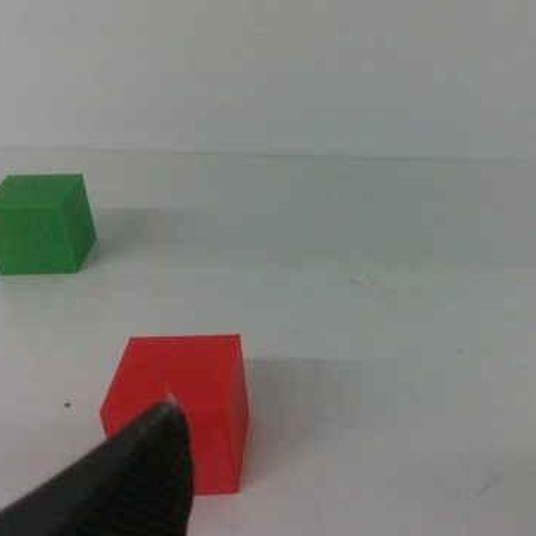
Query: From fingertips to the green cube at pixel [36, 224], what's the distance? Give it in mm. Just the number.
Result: 378
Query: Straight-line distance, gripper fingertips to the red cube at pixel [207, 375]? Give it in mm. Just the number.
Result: 183
